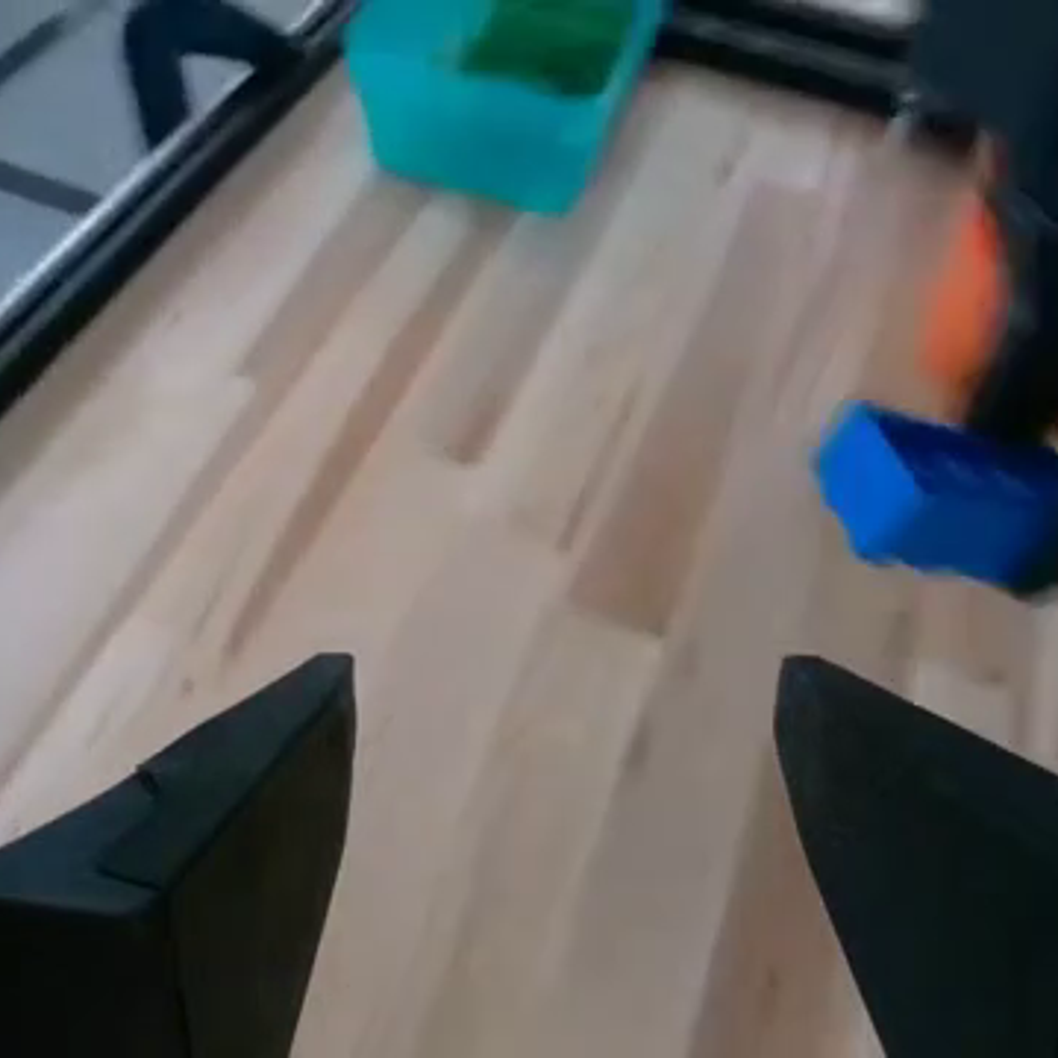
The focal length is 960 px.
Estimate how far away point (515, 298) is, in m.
0.439
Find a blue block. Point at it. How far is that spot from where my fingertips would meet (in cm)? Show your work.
Where the fingertips would meet: at (585, 704), depth ≈ 11.0 cm
Blue block: at (944, 498), depth ≈ 18.3 cm
Ahead = object depth − fingertip depth = 18.3 − 11.0 = 7.3 cm
Right of the fingertips ≈ 7.6 cm
Down from the fingertips ≈ -2.7 cm
Distance = √(ahead² + right² + down²) = √(7.3² + 7.6² + (-2.7)²) = 10.9 cm
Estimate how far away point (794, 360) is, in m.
0.428
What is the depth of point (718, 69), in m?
0.561
